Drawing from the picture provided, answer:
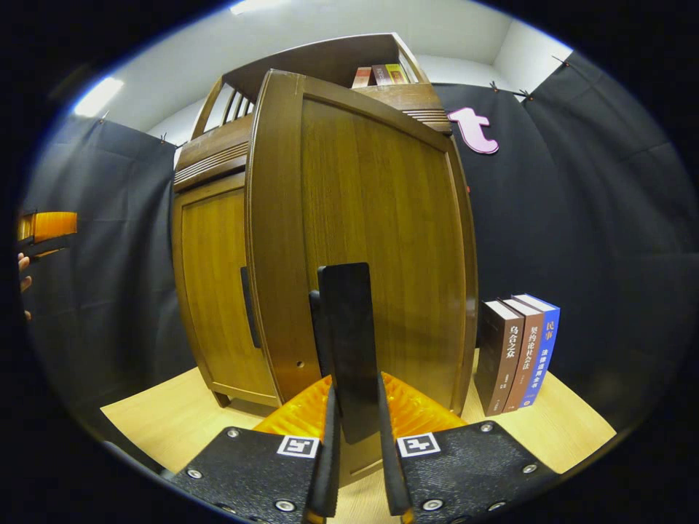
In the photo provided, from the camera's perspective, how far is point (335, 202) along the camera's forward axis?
0.604 feet

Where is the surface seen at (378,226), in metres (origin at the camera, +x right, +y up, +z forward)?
(0.026, 0.037, 0.211)

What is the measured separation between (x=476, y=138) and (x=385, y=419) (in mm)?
1021

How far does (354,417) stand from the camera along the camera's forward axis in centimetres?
12.0

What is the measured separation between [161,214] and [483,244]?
4.464ft

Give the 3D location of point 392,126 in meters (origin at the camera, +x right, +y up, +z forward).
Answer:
(0.049, 0.179, 0.228)

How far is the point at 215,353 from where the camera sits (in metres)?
0.391

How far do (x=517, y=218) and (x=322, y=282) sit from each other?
2.854ft

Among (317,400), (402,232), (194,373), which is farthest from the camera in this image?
(194,373)

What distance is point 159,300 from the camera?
2.588ft

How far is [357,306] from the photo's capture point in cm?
13.2

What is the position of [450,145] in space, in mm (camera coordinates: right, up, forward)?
(151, 200, 288)

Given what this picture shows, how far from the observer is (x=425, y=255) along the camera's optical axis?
0.820ft

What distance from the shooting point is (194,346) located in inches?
15.74

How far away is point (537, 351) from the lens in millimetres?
297

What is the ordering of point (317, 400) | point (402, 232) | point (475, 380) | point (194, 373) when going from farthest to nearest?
1. point (194, 373)
2. point (475, 380)
3. point (402, 232)
4. point (317, 400)

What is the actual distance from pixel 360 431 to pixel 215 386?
47.1 centimetres

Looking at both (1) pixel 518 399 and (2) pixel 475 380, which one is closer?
(1) pixel 518 399

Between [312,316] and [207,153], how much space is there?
452 mm

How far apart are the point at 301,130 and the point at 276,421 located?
0.227 metres

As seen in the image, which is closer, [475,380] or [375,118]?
[375,118]

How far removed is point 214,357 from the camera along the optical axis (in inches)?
15.51
